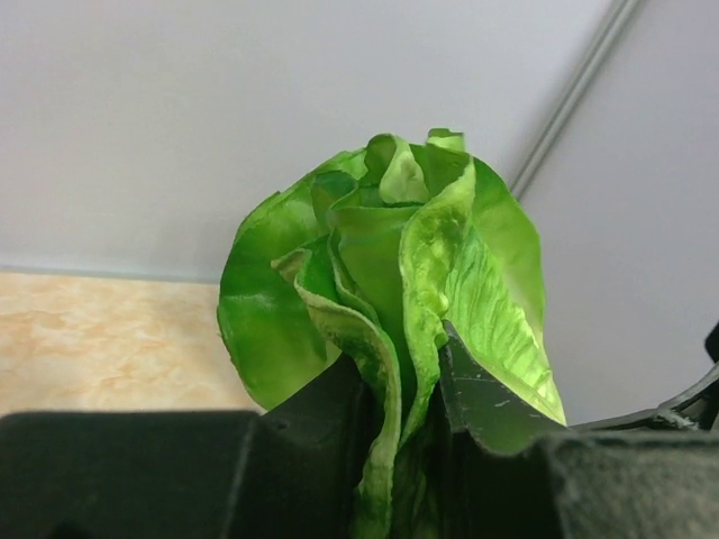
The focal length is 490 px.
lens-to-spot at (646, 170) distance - 70.3 cm
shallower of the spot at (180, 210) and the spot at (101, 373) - the spot at (101, 373)
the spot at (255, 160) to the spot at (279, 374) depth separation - 51.1 cm
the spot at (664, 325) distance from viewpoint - 67.2 cm
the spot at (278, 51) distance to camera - 58.4 cm
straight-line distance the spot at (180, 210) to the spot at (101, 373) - 23.3 cm
